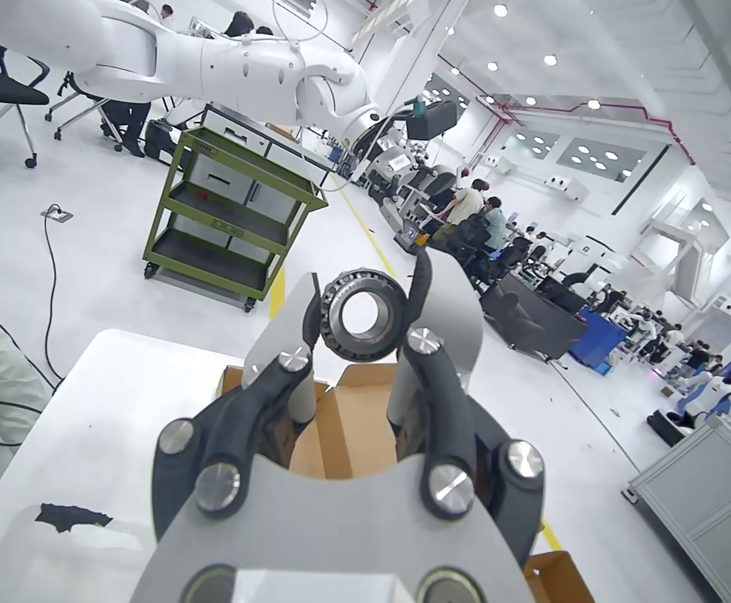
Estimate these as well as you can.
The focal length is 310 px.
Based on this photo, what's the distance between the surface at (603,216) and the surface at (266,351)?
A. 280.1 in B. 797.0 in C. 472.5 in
A
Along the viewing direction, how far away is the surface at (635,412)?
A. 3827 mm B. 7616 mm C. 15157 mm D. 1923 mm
A
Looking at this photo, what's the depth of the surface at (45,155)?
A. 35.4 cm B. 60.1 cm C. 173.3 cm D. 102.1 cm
C
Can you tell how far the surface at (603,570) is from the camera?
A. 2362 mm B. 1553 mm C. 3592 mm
B
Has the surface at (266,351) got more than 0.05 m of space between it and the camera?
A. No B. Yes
B
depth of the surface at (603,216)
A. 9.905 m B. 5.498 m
B
